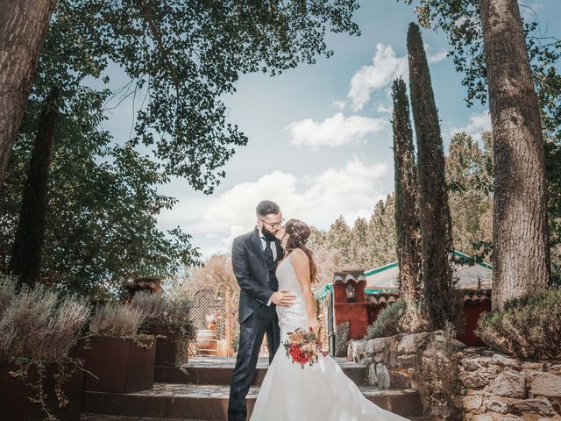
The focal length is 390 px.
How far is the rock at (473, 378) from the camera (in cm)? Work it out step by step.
Edge pixels: (460, 378), (489, 378)
True size ≈ 32.9 cm
Size in pixels = 489 - 460 = 29 px
Distance = focal length * true size / size in pixels = 390 * 32.9 / 29 = 442.4 cm
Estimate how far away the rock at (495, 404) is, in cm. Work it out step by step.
Edge pixels: (484, 404), (509, 409)
True size ≈ 28.6 cm
Size in pixels = sqrt((509 - 484)^2 + (409 - 404)^2) = 25 px
Distance = focal length * true size / size in pixels = 390 * 28.6 / 25 = 446.2 cm
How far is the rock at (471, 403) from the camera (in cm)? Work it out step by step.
Edge pixels: (462, 402), (482, 402)
True size ≈ 23.1 cm
Size in pixels = 482 - 462 = 20 px
Distance = focal length * true size / size in pixels = 390 * 23.1 / 20 = 450.4 cm
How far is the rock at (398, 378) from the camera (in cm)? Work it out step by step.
Edge pixels: (390, 378), (410, 378)
True size ≈ 28.6 cm
Size in pixels = 410 - 390 = 20 px
Distance = focal length * true size / size in pixels = 390 * 28.6 / 20 = 557.7 cm
